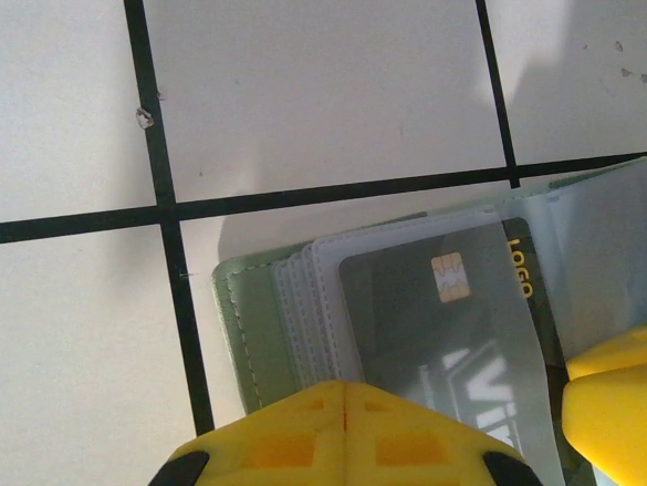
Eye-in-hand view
A string stretched from the dark grey credit card at pixel (446, 321) to the card holder at pixel (247, 321) would measure 2 in.
Of the two, the card holder at pixel (247, 321) and point (500, 119), the farther is point (500, 119).
Of point (6, 206) and point (322, 172), the one in front from the camera's view is point (6, 206).
Straight-line distance, point (376, 362) to point (6, 206): 3 in.
The dark grey credit card at pixel (446, 321) lies at roughly 4 in from the camera.
Comparing point (513, 442) and point (434, 26), the smaller distance from the camera belongs to point (513, 442).
The distance from the camera to point (376, 362) comes out to 4 in.
